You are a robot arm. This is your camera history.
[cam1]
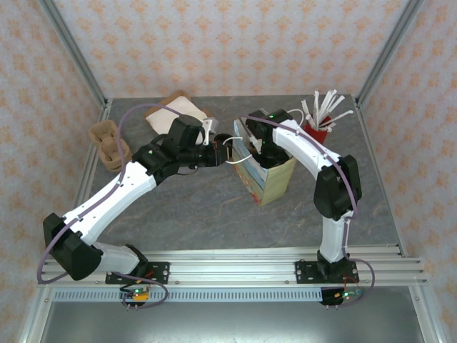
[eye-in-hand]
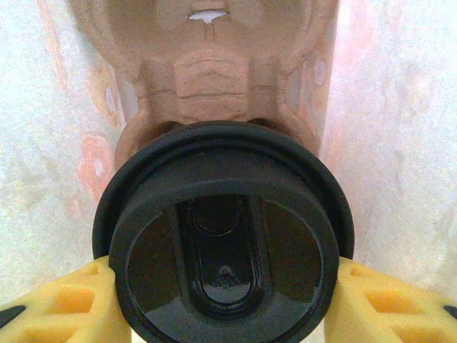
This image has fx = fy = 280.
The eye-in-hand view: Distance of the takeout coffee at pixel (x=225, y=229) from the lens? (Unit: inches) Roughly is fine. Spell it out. three inches
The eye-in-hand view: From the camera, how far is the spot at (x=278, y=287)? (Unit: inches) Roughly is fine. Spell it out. three inches
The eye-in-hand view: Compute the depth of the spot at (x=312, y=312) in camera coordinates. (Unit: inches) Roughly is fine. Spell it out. three inches
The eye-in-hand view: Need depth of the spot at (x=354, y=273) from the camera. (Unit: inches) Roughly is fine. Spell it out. three inches
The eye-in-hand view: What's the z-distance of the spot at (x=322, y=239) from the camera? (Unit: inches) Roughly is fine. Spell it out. three inches
